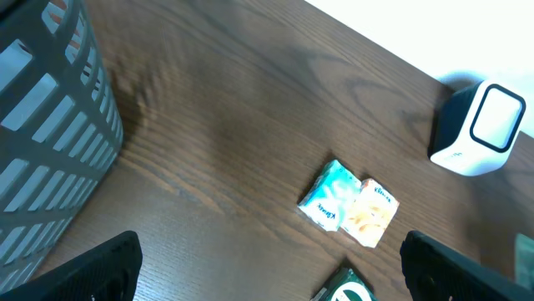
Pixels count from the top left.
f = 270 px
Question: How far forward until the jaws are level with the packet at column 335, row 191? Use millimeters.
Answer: 207 millimetres

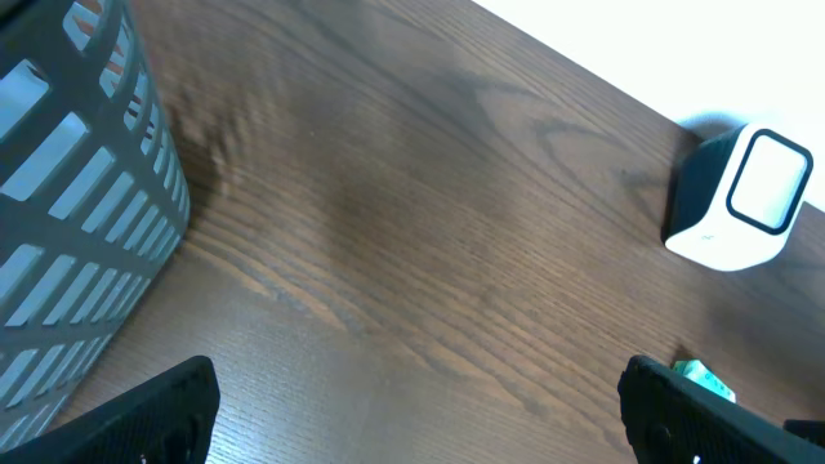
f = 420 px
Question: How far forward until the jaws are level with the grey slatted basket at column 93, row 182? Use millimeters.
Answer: 104 millimetres

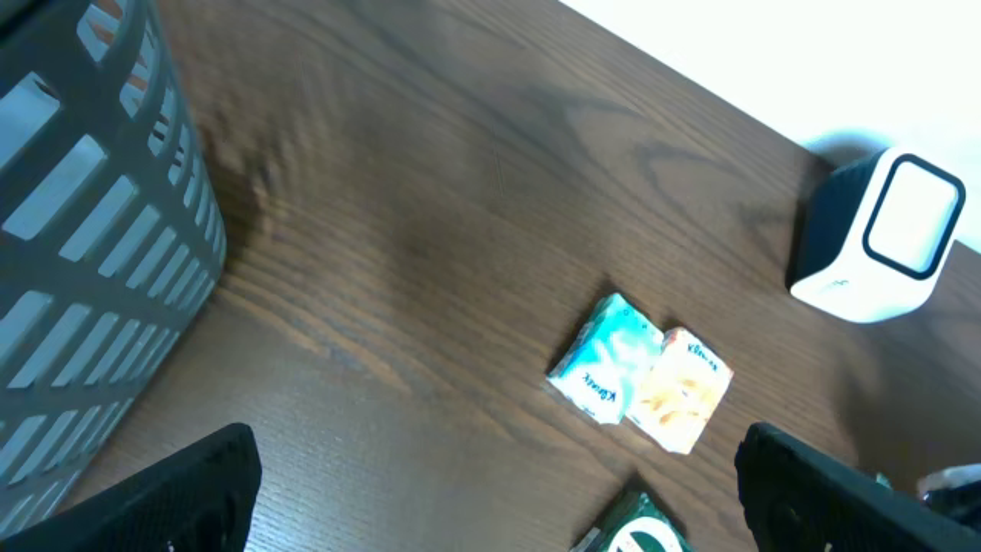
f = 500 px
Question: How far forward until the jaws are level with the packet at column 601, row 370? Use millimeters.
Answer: 198 millimetres

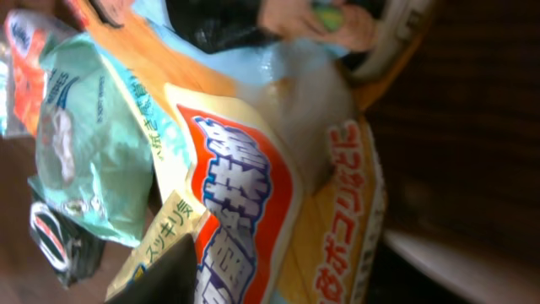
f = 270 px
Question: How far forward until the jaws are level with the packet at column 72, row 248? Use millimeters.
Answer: 78 millimetres

